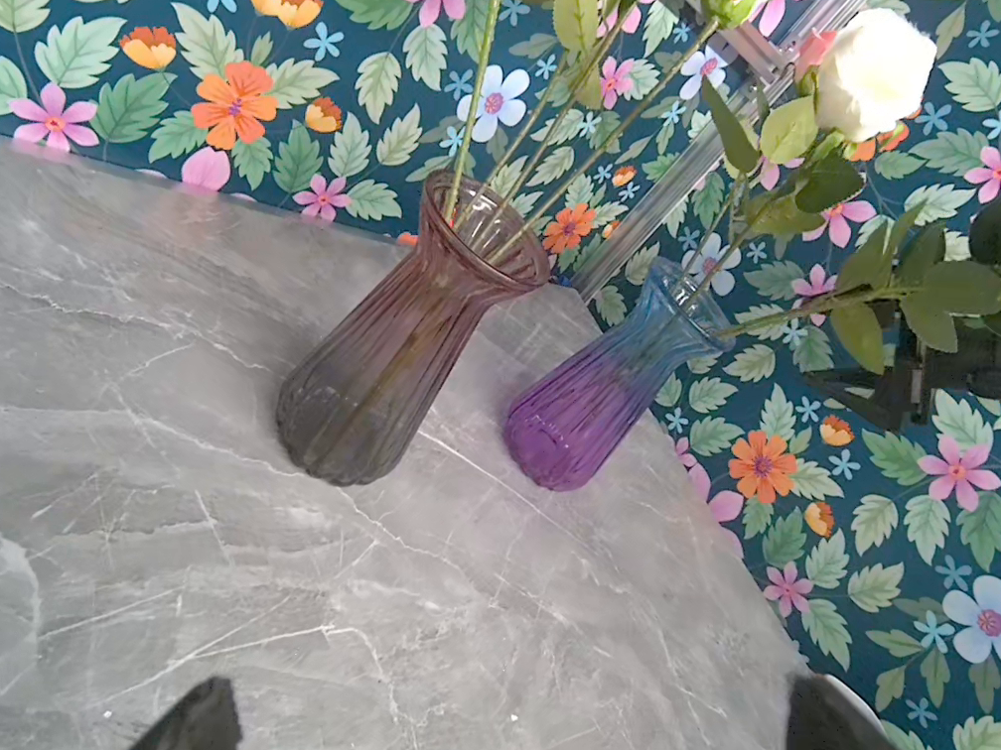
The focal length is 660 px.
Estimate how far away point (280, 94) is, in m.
0.61
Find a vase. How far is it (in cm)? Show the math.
Pixel: (355, 396)
Edge pixels: (312, 475), (506, 202)
Size in the image = sqrt((506 - 312)^2 + (475 - 202)^2) = 335 px
Actual size: about 23.1 cm
Distance = focal length * actual size / size in the image = 660 * 23.1 / 335 = 45.5 cm
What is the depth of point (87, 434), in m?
0.40
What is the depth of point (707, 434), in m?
0.98
